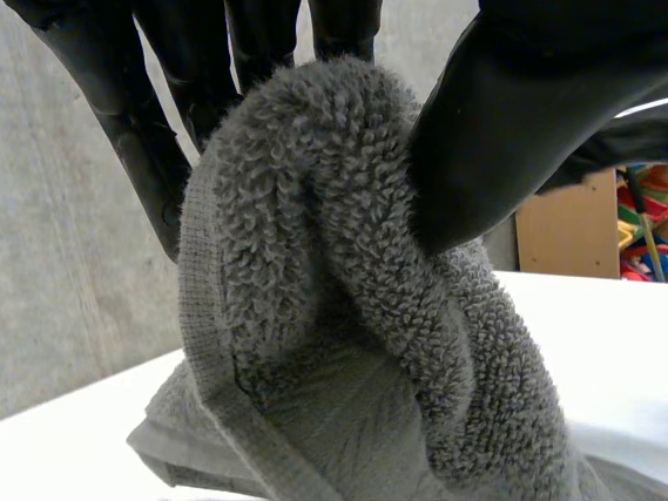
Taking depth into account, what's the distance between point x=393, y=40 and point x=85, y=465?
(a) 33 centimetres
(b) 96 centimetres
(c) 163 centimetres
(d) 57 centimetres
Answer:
b
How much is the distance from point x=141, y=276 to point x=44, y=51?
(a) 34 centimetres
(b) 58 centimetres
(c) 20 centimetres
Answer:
a
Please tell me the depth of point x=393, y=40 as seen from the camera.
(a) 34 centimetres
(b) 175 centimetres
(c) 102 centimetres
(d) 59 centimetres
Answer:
c
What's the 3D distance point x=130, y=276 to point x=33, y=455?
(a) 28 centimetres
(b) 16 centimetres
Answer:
a
